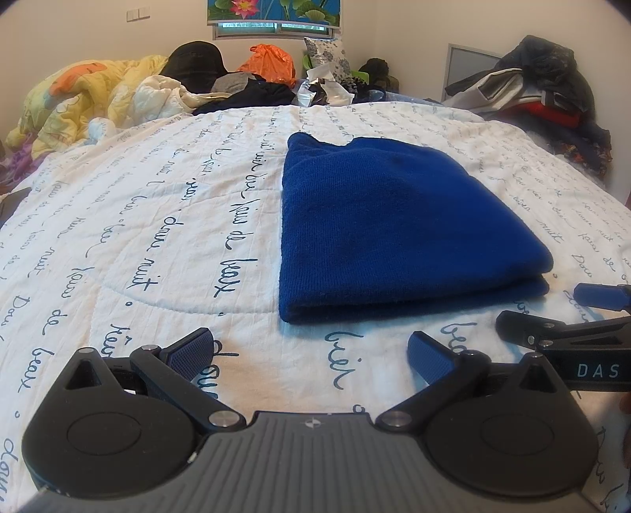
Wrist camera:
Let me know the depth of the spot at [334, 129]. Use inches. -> Its depth is about 19.7in.
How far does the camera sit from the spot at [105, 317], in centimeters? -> 15.5cm, roughly.
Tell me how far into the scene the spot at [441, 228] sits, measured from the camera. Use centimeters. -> Estimated at 18.6cm.
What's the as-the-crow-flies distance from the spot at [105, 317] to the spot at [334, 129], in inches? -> I'd say 18.9in.
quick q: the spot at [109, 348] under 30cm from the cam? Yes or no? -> Yes
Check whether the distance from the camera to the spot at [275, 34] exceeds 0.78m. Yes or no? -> Yes
